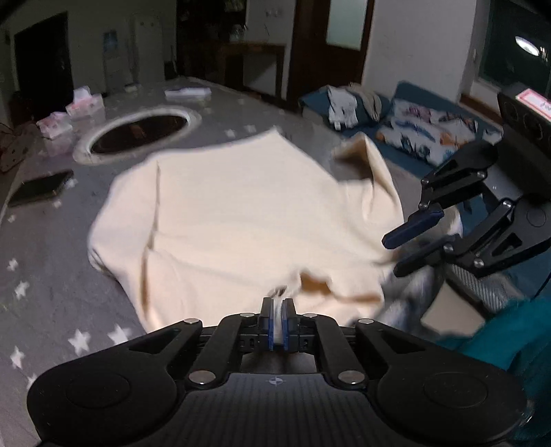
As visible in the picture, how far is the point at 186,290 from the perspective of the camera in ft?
0.602

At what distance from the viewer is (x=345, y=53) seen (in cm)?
187.1

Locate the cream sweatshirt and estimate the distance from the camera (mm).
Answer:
(241,220), 268 mm

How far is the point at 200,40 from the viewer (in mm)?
3197

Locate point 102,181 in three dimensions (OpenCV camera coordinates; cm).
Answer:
(-27.5, -9.5, 32.8)

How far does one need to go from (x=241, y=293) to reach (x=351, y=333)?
0.111 m

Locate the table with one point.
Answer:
(52, 275)

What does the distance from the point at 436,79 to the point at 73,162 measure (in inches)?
78.21

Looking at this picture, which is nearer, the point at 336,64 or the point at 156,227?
the point at 156,227

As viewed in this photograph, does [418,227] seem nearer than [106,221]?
Yes

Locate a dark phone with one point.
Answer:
[41,187]

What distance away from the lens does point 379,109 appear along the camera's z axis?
4.446ft

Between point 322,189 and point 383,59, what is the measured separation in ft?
6.214

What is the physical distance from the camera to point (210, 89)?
28.72 inches

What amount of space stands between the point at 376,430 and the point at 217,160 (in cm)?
36.5

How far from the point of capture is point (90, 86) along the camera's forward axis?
293.6 cm

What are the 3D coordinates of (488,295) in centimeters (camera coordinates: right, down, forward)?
(91.5, 23.5, 81.0)

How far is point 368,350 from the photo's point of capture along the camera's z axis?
79 mm

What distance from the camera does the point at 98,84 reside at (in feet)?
9.935

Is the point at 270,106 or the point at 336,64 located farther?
the point at 336,64
